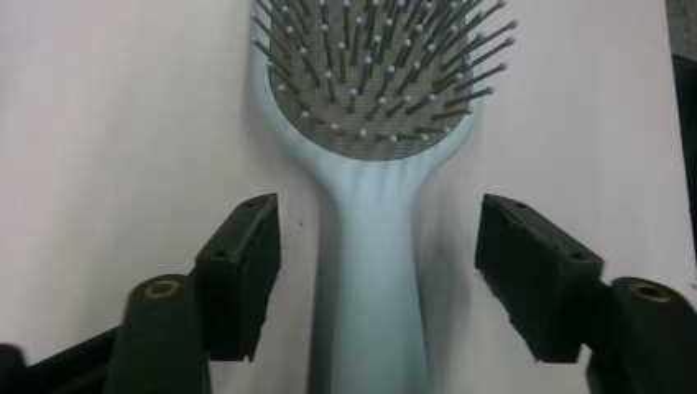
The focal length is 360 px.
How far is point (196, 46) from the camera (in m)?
0.128
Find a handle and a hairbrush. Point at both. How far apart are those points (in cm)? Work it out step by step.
Handle: pixel (378, 365), depth: about 8.7 cm
Hairbrush: pixel (369, 77), depth: about 8.9 cm
Offset in the image plane: about 7.1 cm
Depth offset = 8.9 - 8.7 = 0.2 cm
Distance = sqrt(offset in the image plane^2 + depth offset^2) = sqrt(7.1^2 + 0.2^2) = 7.1 cm
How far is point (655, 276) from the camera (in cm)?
11.8
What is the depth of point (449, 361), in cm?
10.8
